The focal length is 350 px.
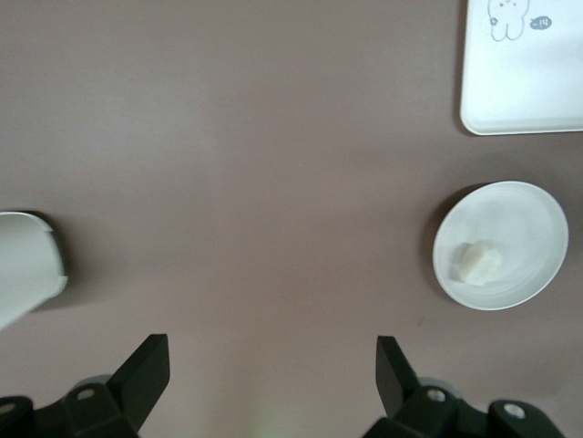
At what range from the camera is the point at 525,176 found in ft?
1.68

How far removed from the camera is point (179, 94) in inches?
18.52

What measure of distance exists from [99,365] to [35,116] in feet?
1.28

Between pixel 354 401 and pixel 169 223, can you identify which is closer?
pixel 169 223

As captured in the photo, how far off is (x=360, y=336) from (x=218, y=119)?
39.6cm

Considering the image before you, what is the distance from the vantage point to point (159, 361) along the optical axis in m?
0.14

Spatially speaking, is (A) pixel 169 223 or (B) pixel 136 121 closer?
(B) pixel 136 121

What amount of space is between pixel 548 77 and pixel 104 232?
2.166ft

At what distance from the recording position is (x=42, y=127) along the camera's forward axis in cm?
47.6

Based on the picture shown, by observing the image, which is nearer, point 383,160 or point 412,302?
point 383,160

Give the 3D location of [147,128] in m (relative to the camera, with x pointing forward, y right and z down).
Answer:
(0.480, -0.201, -0.129)

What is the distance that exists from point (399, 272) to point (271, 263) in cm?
19.6

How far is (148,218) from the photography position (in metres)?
0.51

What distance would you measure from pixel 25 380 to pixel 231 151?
508 millimetres

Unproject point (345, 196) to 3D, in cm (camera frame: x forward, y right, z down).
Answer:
(51.1, 7.4, -3.8)

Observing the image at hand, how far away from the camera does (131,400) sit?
117mm

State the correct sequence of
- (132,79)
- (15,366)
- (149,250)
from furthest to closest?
(15,366), (149,250), (132,79)

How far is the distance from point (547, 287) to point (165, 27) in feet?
2.22

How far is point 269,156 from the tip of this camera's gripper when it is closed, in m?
0.36

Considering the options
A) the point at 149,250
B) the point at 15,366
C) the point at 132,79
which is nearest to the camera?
the point at 132,79

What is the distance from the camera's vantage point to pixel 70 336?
1.821 ft

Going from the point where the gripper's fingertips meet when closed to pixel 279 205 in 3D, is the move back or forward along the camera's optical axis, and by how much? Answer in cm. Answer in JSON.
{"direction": "forward", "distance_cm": 34.7}

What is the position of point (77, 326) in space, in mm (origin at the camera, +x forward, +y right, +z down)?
(551, -341, 163)

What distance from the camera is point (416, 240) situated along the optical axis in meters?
0.53

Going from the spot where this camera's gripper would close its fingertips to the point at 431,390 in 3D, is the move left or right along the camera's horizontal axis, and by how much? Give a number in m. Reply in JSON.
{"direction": "right", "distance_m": 0.053}

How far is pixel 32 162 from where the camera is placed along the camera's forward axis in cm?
48.8

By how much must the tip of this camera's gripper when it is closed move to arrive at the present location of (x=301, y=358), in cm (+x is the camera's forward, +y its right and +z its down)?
(41.0, 2.3, 15.8)
